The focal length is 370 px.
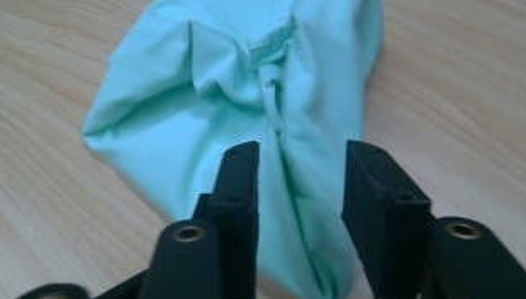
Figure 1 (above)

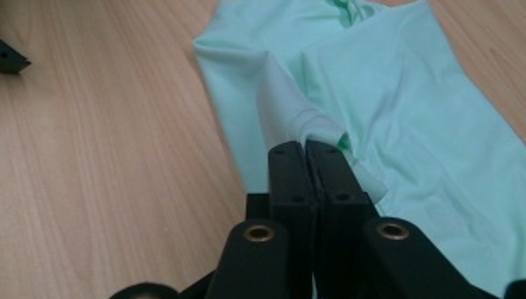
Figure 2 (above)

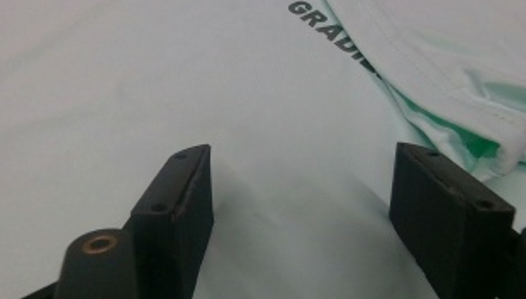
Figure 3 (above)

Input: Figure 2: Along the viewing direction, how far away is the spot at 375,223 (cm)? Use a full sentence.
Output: The depth of the spot at 375,223 is 7.5 cm.
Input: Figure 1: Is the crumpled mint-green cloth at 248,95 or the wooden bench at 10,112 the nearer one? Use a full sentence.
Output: Depth-wise, of the crumpled mint-green cloth at 248,95 and the wooden bench at 10,112, the nearer is the crumpled mint-green cloth.
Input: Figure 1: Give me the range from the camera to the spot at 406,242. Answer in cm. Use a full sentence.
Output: The camera is separated from the spot at 406,242 by 7.4 cm.
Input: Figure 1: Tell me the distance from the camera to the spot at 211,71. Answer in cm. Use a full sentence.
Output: The range from the camera to the spot at 211,71 is 17.5 cm.
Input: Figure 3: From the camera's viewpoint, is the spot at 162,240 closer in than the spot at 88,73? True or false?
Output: True
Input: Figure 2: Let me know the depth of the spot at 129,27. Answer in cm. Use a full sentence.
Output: The range from the camera to the spot at 129,27 is 22.5 cm.
